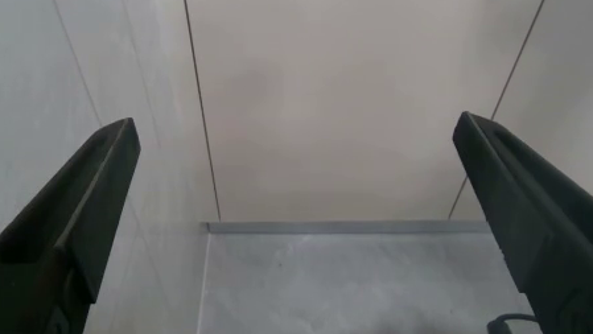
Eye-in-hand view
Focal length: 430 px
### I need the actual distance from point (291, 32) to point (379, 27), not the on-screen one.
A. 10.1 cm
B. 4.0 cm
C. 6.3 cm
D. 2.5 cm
A

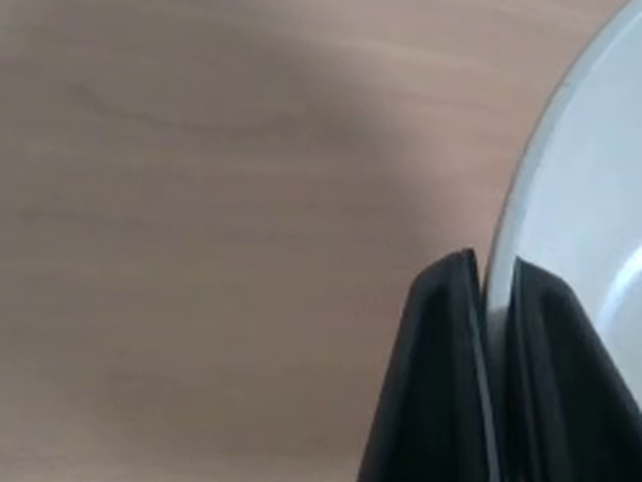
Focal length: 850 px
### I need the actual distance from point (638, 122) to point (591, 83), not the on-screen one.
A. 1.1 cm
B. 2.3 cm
B

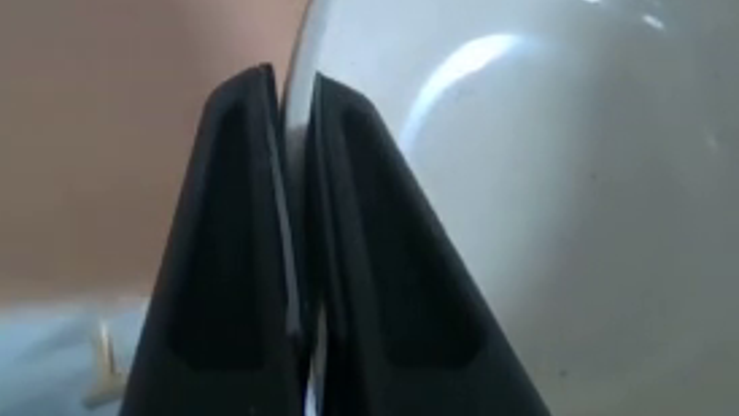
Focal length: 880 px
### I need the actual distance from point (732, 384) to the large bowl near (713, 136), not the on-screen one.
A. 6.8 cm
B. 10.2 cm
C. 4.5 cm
C

